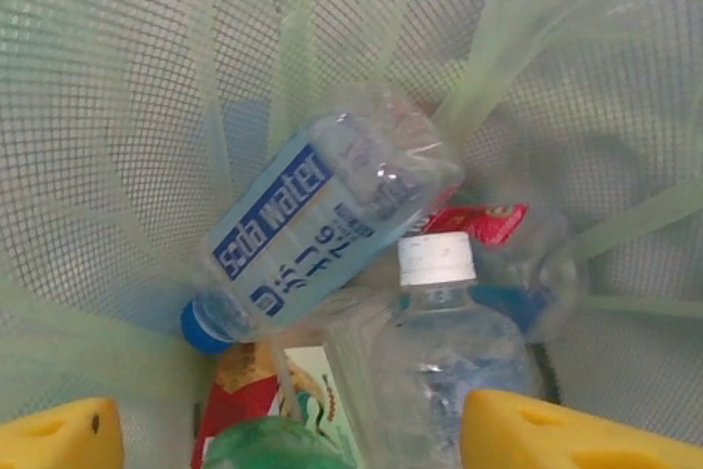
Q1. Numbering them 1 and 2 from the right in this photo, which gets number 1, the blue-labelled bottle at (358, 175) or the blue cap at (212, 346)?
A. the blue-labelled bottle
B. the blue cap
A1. A. the blue-labelled bottle

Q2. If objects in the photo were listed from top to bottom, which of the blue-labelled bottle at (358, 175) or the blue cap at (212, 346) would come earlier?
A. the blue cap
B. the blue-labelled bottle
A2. B. the blue-labelled bottle

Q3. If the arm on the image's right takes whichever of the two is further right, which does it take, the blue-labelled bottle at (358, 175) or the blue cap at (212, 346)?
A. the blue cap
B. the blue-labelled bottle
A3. B. the blue-labelled bottle

